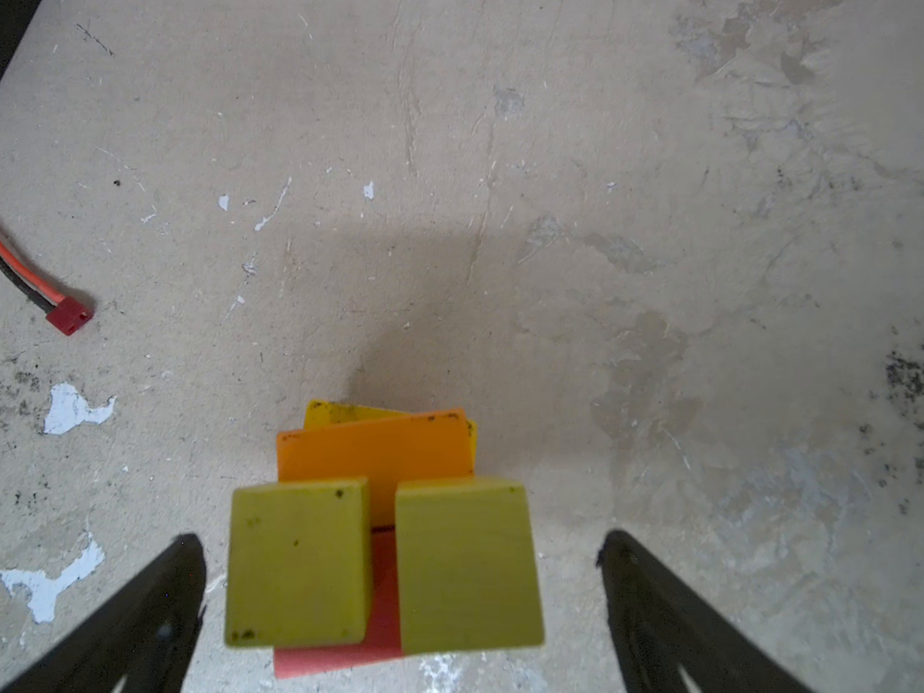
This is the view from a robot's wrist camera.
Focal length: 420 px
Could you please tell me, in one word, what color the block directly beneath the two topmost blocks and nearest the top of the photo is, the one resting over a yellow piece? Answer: Orange
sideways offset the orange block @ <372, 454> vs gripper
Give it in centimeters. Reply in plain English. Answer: The sideways correction needed to align the end effector with the orange block @ <372, 454> is 0.7 cm left.
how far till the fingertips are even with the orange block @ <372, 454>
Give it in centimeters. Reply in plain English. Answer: In the pointing direction, the distance still to close between the jaws and the orange block @ <372, 454> is 3.2 cm.
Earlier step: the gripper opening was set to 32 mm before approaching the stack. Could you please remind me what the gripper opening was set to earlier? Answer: 32 mm
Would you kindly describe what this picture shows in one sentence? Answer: A stack of colorful blocks, with two yellowish-green ones on top, sits on a worn, scuffed surface between two dark gripper fingers, with a red connector on black and red wires at the left.
